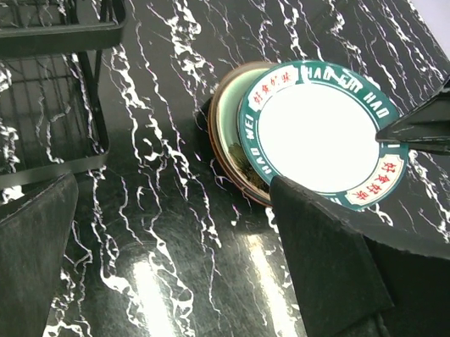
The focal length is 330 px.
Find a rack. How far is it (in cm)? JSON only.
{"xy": [4, 53], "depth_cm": 16.1}
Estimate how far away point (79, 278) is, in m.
0.34
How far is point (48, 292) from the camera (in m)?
0.12
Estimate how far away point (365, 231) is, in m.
0.08
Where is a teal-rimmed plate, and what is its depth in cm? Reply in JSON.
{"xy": [311, 117], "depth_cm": 42.2}
